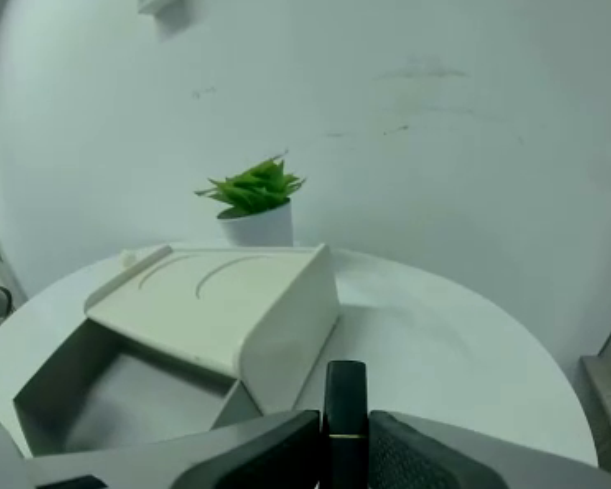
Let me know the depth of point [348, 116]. 403 millimetres
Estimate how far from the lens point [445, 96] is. 334 millimetres
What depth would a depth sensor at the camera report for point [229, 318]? 165 millimetres
